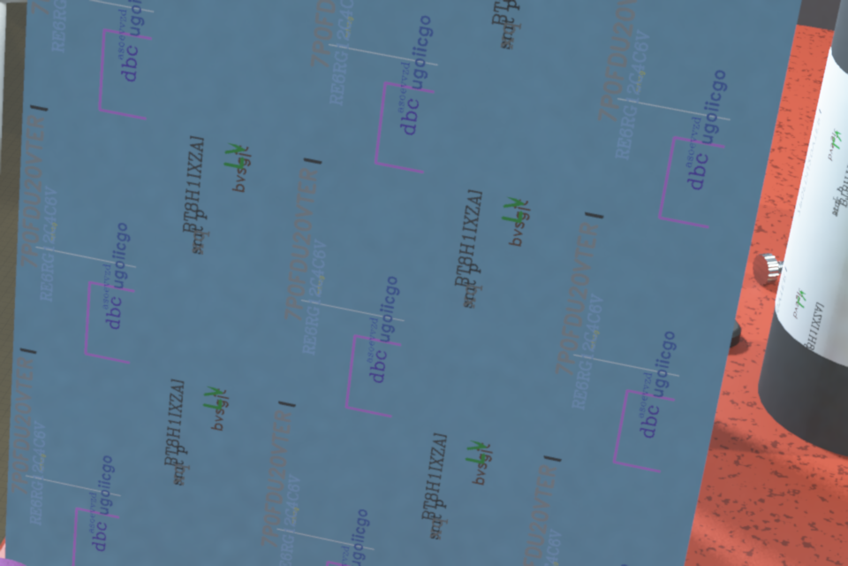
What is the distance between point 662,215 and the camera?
60.5 cm

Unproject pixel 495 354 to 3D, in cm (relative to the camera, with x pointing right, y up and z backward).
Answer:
(1.9, -1.9, -63.3)

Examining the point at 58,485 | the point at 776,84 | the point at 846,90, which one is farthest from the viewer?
the point at 846,90

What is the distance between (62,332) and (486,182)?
131 mm

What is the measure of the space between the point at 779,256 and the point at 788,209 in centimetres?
5.3

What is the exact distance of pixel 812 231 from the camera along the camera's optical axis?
938mm

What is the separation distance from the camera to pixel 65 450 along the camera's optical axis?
67.4 cm

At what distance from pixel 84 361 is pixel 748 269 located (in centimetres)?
50.1

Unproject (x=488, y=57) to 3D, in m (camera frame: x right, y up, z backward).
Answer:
(0.016, 0.057, -0.594)

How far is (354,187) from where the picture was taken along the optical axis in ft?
2.029

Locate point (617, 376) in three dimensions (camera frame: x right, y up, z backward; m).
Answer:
(0.051, -0.025, -0.629)

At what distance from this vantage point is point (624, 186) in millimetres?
603

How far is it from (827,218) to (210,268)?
363 mm

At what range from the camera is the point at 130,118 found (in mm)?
622

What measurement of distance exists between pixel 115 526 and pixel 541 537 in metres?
0.125

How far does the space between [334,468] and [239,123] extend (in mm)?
105

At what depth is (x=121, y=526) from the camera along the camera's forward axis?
0.682 meters

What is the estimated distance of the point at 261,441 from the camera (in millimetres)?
660

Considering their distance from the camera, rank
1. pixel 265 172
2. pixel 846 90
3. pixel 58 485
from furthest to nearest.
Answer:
1. pixel 846 90
2. pixel 58 485
3. pixel 265 172

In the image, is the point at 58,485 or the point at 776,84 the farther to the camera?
the point at 58,485

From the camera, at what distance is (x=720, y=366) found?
621 mm

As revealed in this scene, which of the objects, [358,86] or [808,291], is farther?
[808,291]

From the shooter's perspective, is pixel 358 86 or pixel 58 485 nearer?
pixel 358 86
